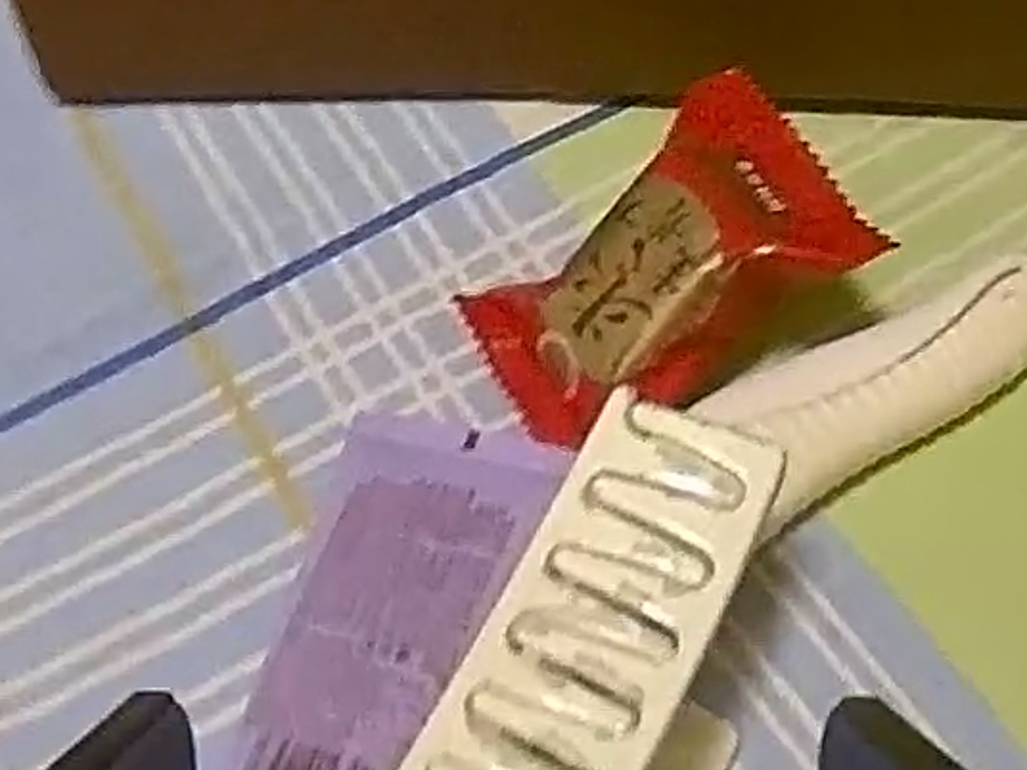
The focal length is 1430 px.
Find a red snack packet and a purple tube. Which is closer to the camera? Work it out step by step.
Red snack packet: at (675, 288), depth ≈ 23.2 cm
Purple tube: at (349, 671), depth ≈ 20.6 cm
Comparison: 20.6 < 23.2
Answer: purple tube
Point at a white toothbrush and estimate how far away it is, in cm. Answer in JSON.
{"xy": [1001, 326], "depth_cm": 24.4}
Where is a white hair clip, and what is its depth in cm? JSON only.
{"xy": [570, 690], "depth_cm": 18.0}
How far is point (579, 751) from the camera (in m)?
0.175
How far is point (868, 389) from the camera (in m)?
0.237
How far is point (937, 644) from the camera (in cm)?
22.5
